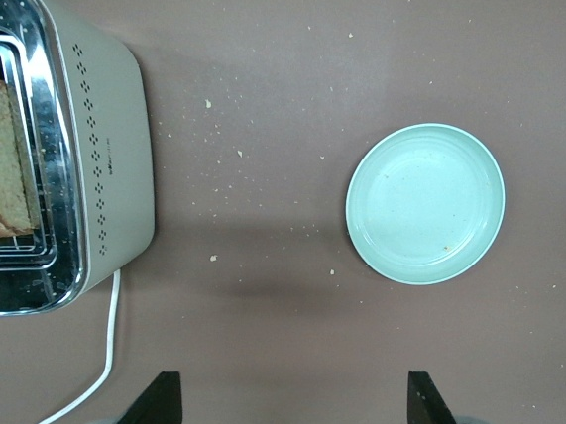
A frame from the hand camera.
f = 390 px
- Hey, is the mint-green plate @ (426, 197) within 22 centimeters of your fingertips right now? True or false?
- false
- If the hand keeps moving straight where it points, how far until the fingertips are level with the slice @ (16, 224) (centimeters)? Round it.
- ~10 centimeters
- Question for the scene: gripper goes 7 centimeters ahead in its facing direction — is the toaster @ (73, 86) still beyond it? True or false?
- true
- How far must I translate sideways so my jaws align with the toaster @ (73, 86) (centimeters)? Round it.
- 17 centimeters left
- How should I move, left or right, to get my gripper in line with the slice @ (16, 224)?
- left
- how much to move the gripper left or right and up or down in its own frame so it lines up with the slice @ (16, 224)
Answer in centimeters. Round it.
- 20 centimeters left; 6 centimeters up
